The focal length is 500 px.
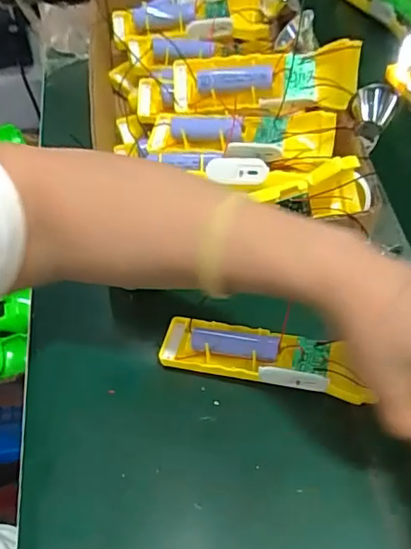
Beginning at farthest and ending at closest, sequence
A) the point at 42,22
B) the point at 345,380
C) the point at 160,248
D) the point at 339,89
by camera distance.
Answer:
1. the point at 42,22
2. the point at 339,89
3. the point at 345,380
4. the point at 160,248

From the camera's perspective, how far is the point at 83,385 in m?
0.380

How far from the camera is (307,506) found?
30.7 cm

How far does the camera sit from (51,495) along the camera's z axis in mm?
315

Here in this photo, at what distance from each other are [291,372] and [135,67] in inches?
15.56

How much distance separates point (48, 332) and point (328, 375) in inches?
8.77

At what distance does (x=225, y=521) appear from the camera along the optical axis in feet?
0.993

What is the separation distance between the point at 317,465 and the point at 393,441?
0.197ft

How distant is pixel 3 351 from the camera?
1.870ft

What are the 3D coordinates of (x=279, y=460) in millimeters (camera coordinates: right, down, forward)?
(52, 130, 329)

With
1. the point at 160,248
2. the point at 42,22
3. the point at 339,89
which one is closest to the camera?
the point at 160,248

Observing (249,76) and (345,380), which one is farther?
(249,76)

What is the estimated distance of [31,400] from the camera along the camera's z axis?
371 mm

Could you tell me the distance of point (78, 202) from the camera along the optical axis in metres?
0.305

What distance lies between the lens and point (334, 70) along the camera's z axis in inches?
19.71

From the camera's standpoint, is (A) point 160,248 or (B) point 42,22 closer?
(A) point 160,248

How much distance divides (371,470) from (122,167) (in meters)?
0.249

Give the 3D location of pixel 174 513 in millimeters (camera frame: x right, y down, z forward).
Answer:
(-21, 158, 306)

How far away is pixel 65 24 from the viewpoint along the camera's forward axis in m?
0.691

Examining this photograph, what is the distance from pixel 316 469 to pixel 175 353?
136 millimetres

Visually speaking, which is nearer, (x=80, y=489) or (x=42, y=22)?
(x=80, y=489)

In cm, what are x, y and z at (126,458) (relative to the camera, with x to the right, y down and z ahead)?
(-5.6, 13.1, 33.7)

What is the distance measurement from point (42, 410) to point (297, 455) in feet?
0.624
